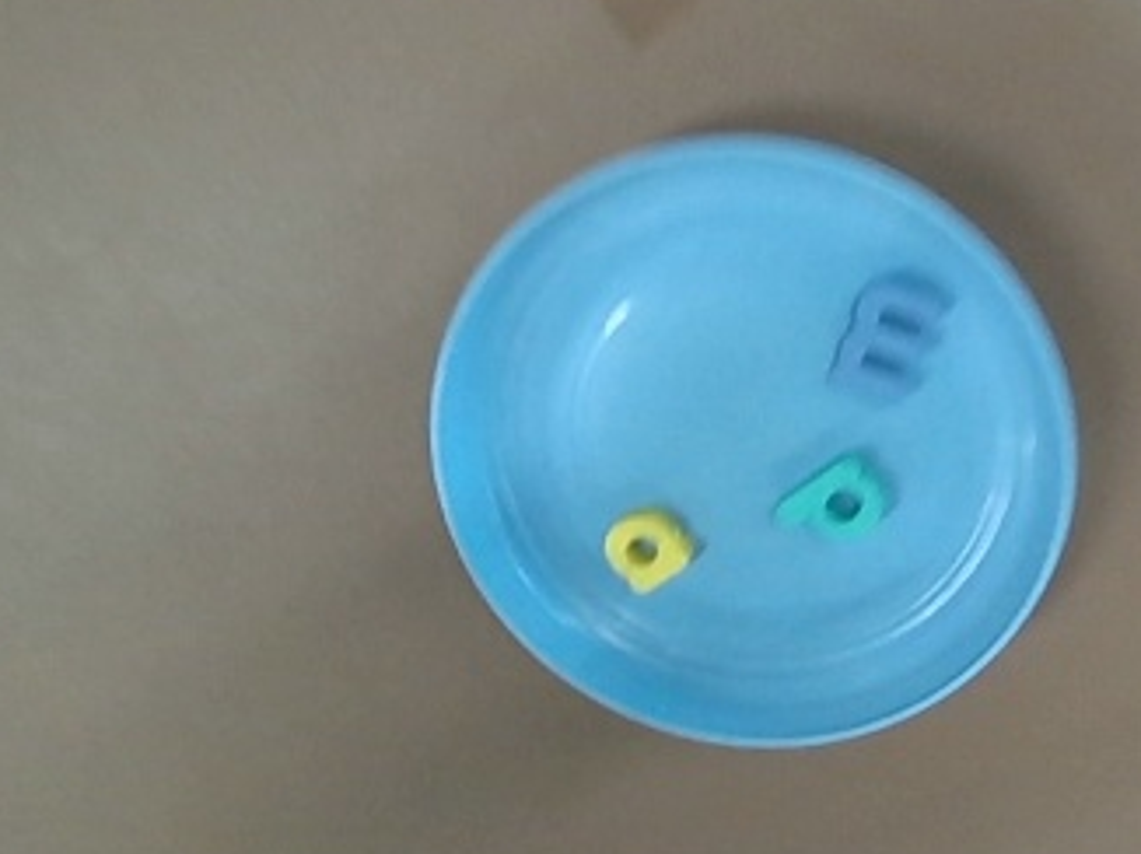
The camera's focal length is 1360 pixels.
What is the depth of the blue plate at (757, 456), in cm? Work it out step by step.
Actual size ≈ 19.7 cm
Edges: (432, 441), (1072, 441)
Size in pixels = 1072 - 432 = 640 px
Distance from the camera = focal length · actual size / size in pixels = 1360 · 19.7 / 640 = 41.9 cm
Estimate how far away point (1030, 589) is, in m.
0.414
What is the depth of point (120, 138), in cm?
43.4
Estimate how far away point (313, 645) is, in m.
0.491
